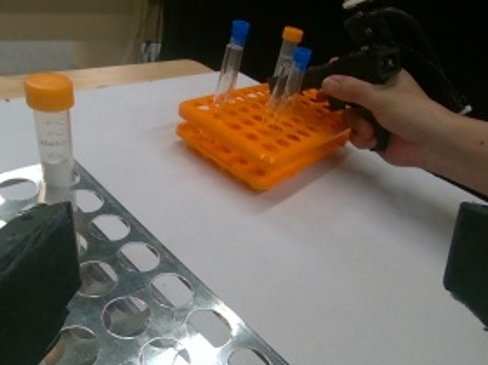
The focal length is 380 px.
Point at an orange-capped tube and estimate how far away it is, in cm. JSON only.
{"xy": [49, 89], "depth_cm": 16.7}
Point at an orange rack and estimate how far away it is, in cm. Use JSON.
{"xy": [261, 152], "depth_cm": 34.4}
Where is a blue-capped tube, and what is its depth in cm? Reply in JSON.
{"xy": [233, 51], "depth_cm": 34.8}
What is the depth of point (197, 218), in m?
0.324
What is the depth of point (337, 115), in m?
0.471
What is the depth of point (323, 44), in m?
1.160
